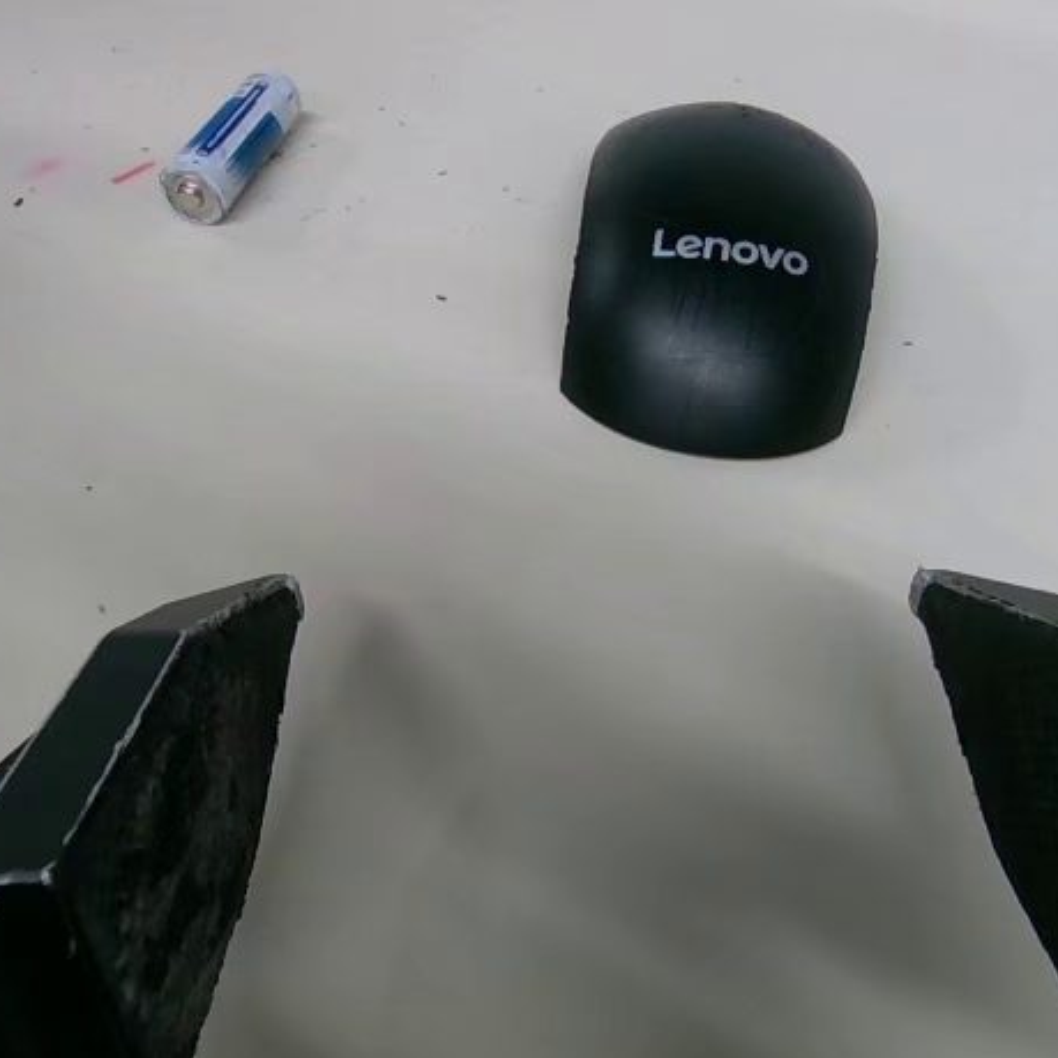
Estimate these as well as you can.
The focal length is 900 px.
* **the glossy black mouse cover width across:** 2.0 inches.
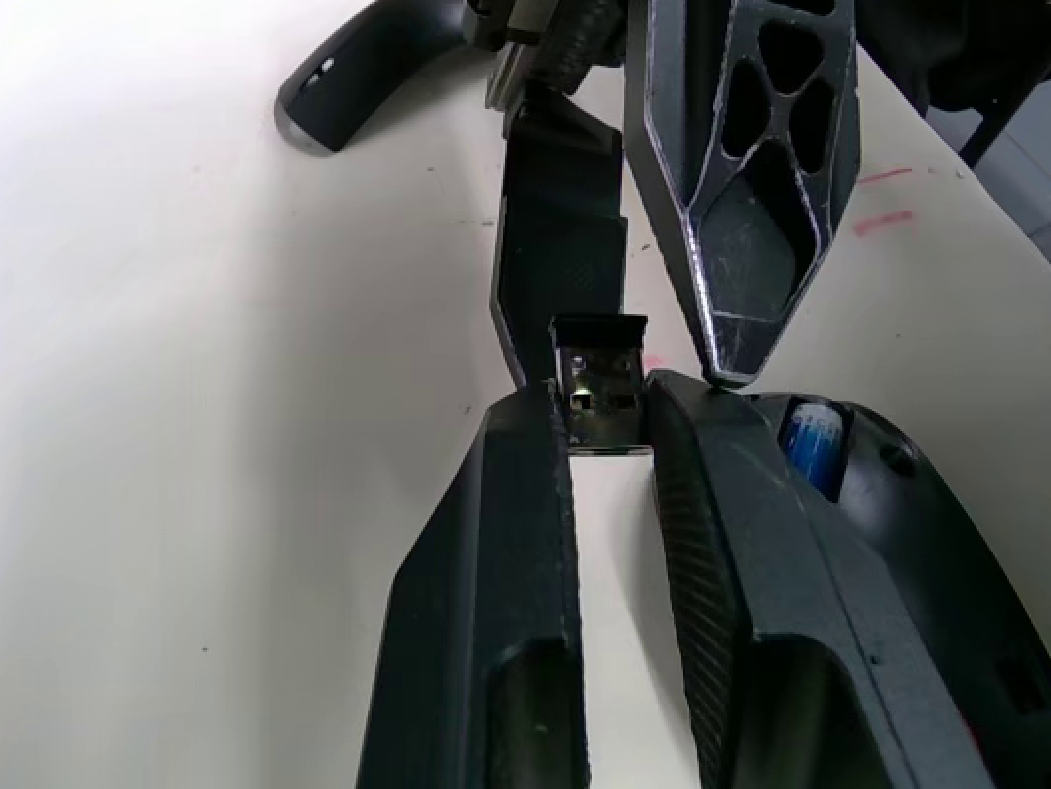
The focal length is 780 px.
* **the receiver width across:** 0.4 inches.
